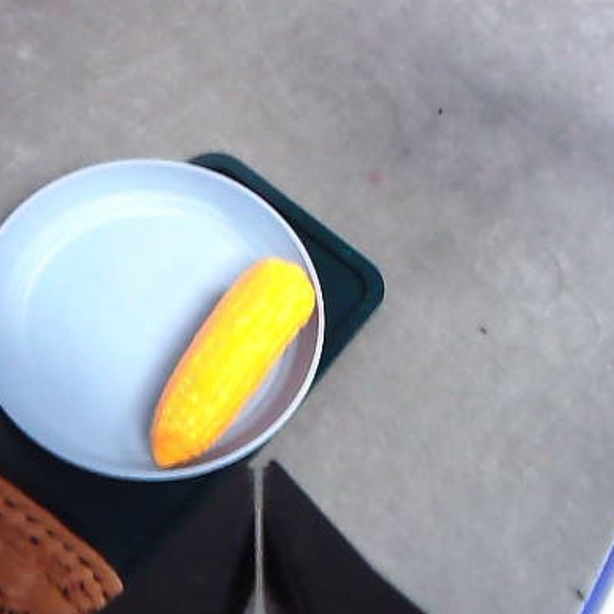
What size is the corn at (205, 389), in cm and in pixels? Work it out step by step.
Real size ≈ 14.1 cm
Edge pixels: (155, 458), (295, 266)
Size in pixels = √((295 - 155)² + (458 - 266)²) = 238 px
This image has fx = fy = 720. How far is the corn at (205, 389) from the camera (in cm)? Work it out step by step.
Depth = focal length · real size / size in pixels = 720 · 14.1 / 238 = 42.7 cm
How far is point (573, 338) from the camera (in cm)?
49.0
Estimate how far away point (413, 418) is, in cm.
44.5
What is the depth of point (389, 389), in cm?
45.2
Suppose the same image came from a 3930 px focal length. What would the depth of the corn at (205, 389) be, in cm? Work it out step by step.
Depth = focal length · real size / size in pixels = 3930 · 14.1 / 238 = 232.8 cm
